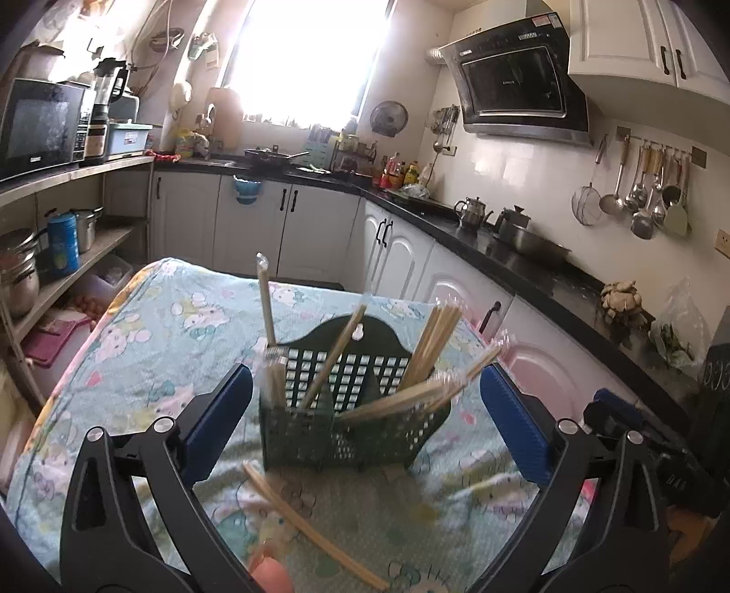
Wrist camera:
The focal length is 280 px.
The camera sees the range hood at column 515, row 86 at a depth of 93 centimetres.
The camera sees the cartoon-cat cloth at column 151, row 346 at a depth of 33 centimetres.
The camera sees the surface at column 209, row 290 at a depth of 51 centimetres.
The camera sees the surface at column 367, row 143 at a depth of 195 centimetres.
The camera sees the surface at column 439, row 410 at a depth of 25 centimetres.
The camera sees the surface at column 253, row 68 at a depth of 152 centimetres.
